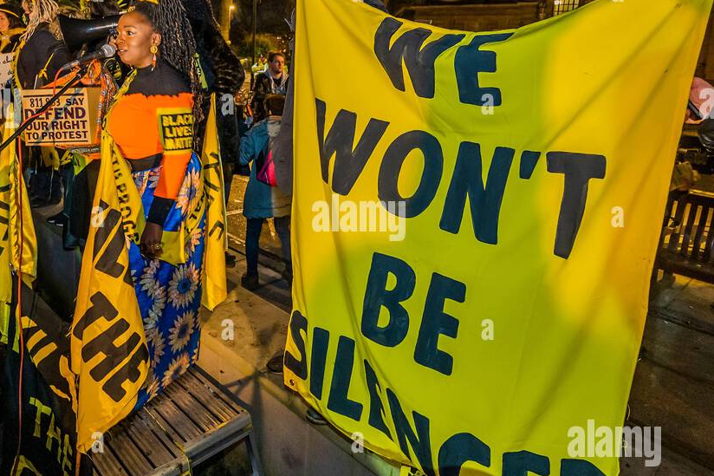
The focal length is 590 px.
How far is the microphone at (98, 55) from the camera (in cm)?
352.4
